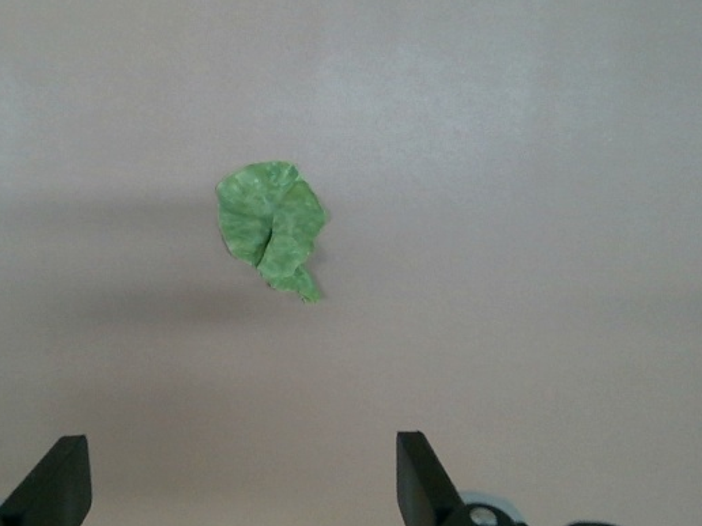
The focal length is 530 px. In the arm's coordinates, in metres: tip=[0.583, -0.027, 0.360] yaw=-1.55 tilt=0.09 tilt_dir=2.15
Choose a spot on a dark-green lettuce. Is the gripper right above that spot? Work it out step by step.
Dark-green lettuce: at (272, 229)
Spot straight below the gripper: (291, 253)
Gap right in the image: about -0.019 m
Gap up in the image: about 0.022 m
Image right, in the arm's axes = (cos(yaw), sin(yaw)) = (cos(-1.55), sin(-1.55)) = (0.021, -1.000)
Image up, in the arm's axes = (-sin(yaw), cos(yaw)) = (1.000, 0.021)
Move = gap right * image right + gap up * image up = -0.019 * (0.021, -1.000) + 0.022 * (1.000, 0.021) = (0.022, 0.019) m
Target = tip + move = (0.583, -0.027) + (0.022, 0.019) = (0.605, -0.008) m
Length of the move = sqrt(0.022^2 + 0.019^2) = 0.029 m
Lined up (within 0.02 m)? 0.029 >= 0.02, so no
